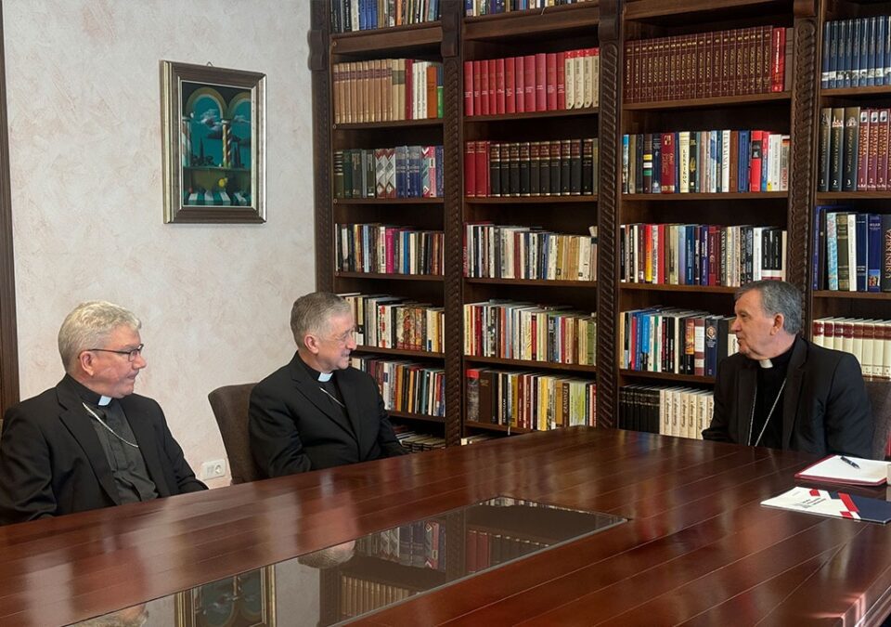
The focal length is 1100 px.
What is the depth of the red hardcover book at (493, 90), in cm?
505.9
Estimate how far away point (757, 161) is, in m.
4.359
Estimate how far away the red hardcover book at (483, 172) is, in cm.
513.3
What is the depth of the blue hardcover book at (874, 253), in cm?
412.5
